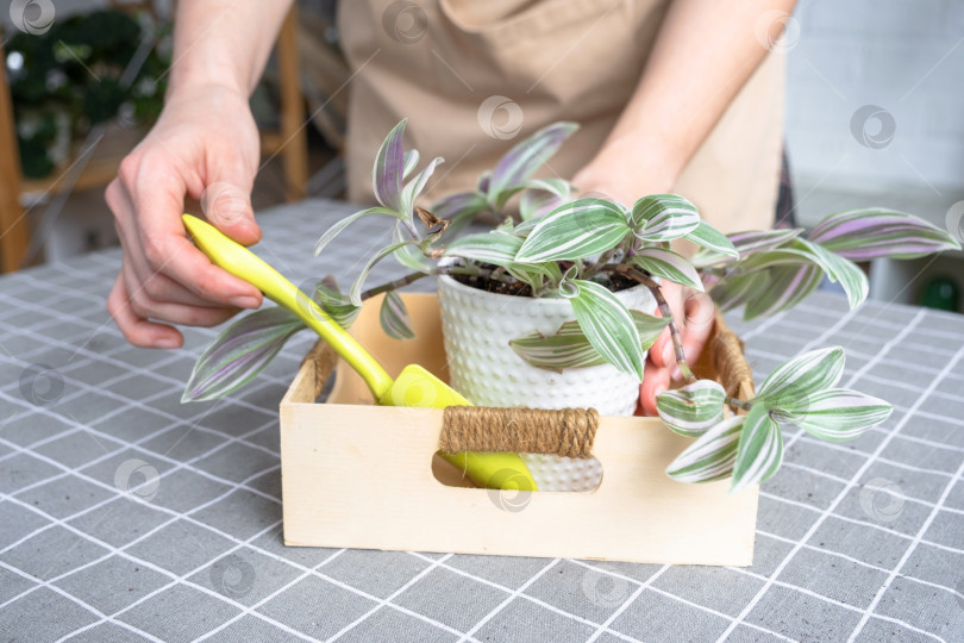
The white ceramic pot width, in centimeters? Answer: I'd estimate 13.7 centimetres.
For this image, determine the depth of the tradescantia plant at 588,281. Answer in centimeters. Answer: I'd estimate 68.8 centimetres.
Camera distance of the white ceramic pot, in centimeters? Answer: Its depth is about 73.6 centimetres.
